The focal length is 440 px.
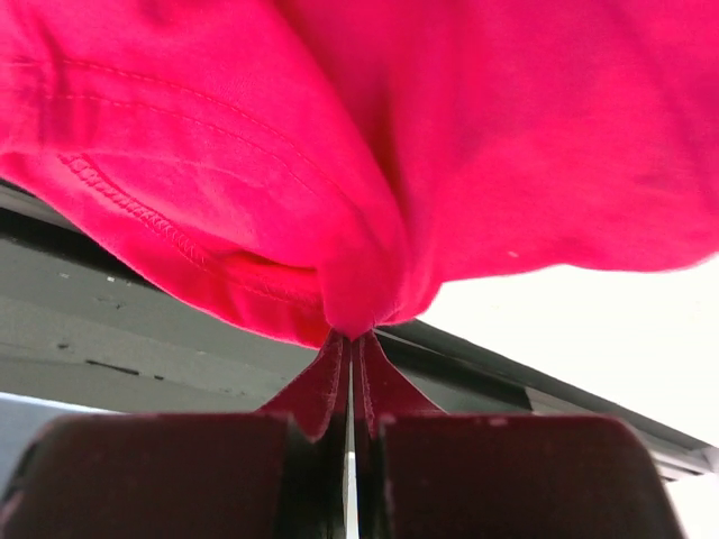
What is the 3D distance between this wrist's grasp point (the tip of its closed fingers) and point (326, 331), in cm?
1.7

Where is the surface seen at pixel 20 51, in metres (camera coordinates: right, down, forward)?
(-0.067, -0.043, 0.086)

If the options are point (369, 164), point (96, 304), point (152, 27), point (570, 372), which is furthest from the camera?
point (570, 372)

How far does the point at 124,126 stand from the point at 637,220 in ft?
0.495

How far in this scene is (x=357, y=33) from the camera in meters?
0.098

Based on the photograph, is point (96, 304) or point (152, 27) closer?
point (152, 27)

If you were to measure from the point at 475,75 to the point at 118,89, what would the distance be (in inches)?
3.27

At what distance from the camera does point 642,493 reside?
1.18 inches

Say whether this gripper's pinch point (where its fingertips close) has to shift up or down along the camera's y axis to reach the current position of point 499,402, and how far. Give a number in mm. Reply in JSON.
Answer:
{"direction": "down", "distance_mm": 63}

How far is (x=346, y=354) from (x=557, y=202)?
0.274 feet

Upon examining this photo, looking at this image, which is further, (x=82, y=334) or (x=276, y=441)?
(x=82, y=334)

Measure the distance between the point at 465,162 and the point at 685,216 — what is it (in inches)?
2.78

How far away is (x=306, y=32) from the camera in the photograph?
0.096 m

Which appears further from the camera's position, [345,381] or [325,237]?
[325,237]

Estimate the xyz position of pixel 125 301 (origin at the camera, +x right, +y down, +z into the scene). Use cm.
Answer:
(-9.0, 1.2, 16.9)

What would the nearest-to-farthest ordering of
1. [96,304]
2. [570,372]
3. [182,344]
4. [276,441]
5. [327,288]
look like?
[276,441] → [327,288] → [96,304] → [182,344] → [570,372]

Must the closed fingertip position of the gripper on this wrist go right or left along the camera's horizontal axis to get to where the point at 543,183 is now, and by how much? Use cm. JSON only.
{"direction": "right", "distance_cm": 5.9}

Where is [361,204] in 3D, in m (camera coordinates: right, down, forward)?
(0.001, -0.019, 0.128)

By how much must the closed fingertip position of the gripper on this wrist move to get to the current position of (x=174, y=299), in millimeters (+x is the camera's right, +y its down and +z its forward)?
(-70, -9, 23)

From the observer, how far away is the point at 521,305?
0.198 meters

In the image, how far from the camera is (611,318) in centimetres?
21.3

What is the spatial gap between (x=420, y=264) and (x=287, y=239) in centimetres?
4.6

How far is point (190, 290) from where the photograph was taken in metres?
0.153

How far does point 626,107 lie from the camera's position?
11.0 cm

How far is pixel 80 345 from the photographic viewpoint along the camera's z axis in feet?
0.610

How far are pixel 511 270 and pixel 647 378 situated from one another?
18.2 cm

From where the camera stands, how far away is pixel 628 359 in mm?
253
